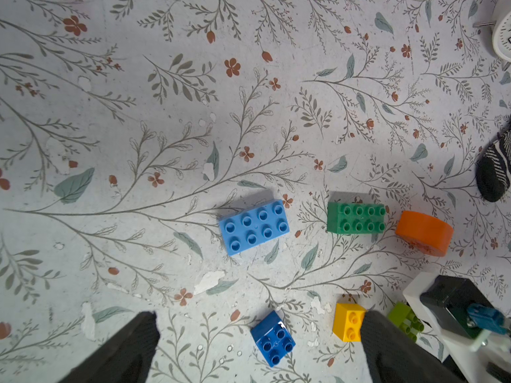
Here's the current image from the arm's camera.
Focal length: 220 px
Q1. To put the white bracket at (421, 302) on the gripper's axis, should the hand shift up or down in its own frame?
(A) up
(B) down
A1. (B) down

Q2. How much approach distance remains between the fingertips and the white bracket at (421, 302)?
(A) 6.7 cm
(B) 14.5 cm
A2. (A) 6.7 cm

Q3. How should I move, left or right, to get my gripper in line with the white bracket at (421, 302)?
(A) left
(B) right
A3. (B) right

